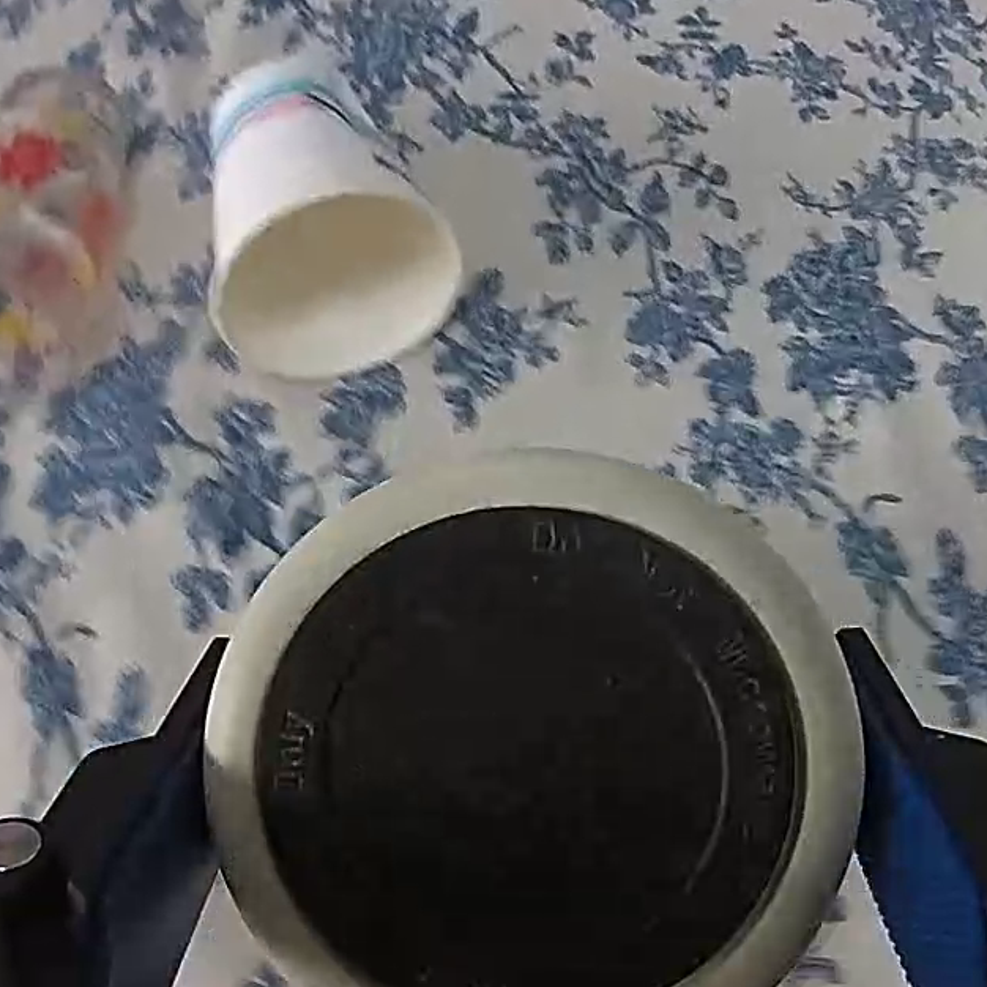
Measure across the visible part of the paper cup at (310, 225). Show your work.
Real size ≈ 6.1 cm
Opposite edges: (210, 305), (385, 166)
Size in the image = sqrt((385 - 210)^2 + (305 - 166)^2) = 223 px
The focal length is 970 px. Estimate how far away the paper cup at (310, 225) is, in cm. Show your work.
Depth = focal length * real size / size in the image = 970 * 6.1 / 223 = 26.5 cm
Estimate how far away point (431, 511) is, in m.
0.101
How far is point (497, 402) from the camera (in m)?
0.288
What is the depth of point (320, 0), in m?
0.389
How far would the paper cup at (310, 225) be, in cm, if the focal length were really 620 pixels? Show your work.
Depth = focal length * real size / size in the image = 620 * 6.1 / 223 = 17.0 cm
